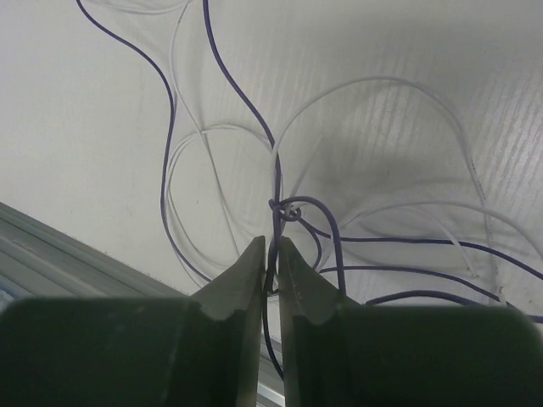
Question: Left or right: where is the knot relative to the jaws?
Answer: right

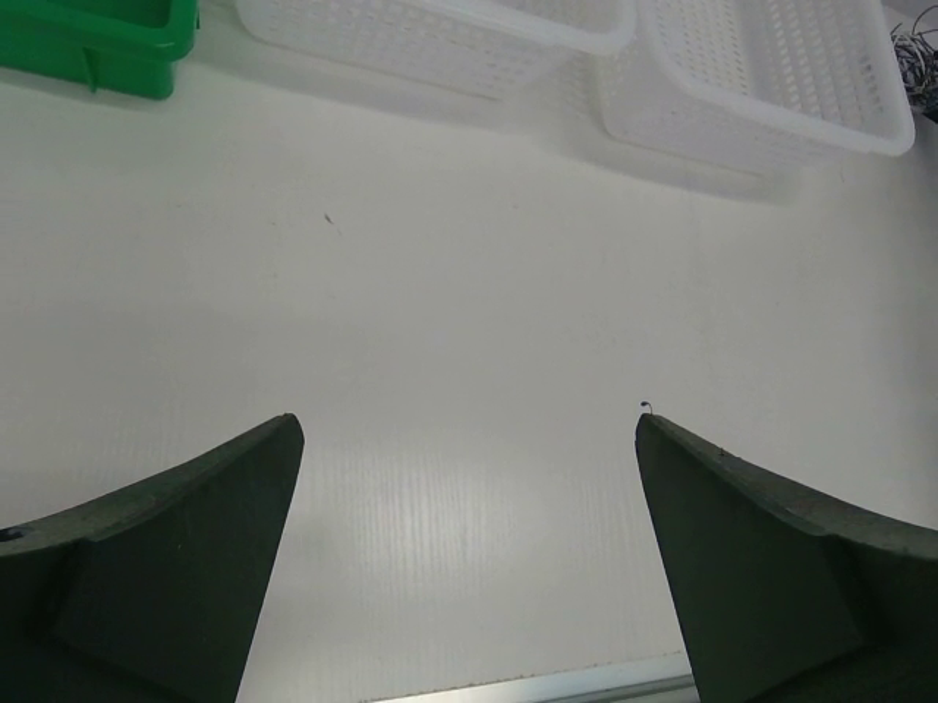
Question: Left or right: where is the green tray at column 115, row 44 relative to the jaws?
Answer: left

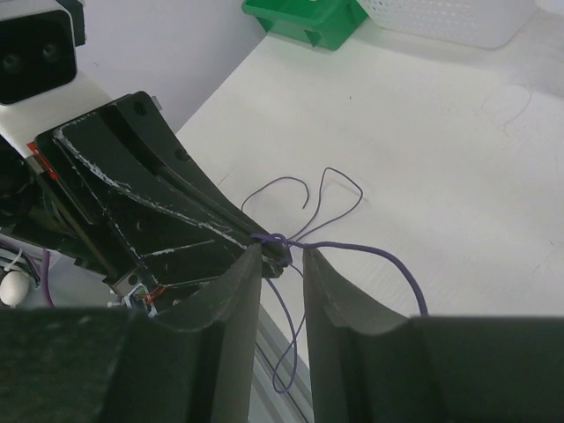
Question: Left or right: where is the green tray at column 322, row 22 relative to the jaws?
Answer: right

